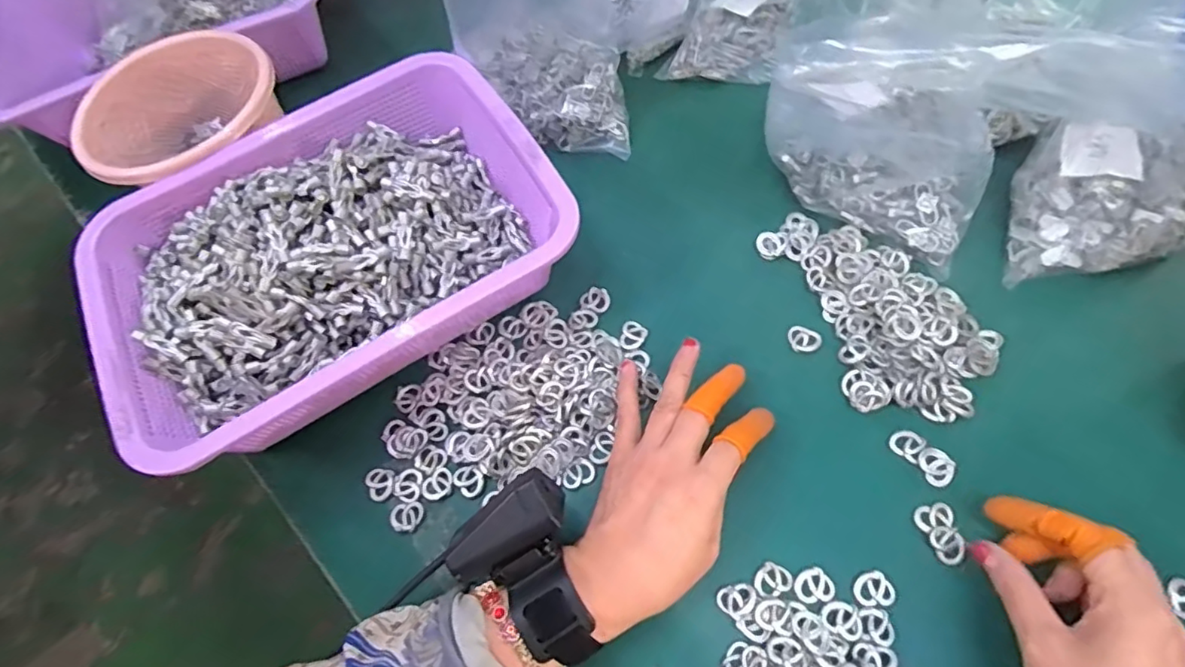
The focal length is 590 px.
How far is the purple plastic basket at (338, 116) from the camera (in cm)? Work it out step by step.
Endpoints: (95, 374), (543, 150)
True size ≈ 34.8 cm
Apparent size = √((543 - 95)² + (374 - 150)²) = 501 px
Distance = focal length × true size / apparent size = 590 × 34.8 / 501 = 41.0 cm
